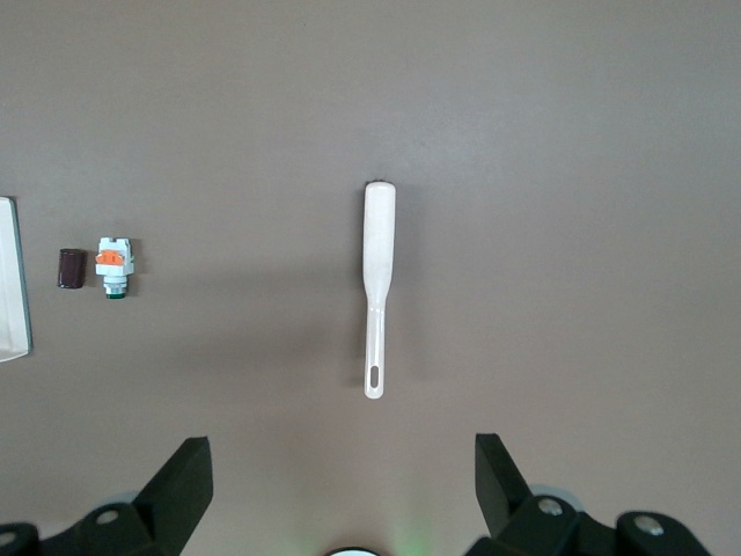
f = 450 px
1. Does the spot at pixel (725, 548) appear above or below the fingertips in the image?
below
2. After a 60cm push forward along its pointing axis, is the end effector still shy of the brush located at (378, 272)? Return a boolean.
false
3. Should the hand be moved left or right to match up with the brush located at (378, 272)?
right
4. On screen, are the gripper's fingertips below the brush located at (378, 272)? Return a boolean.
true
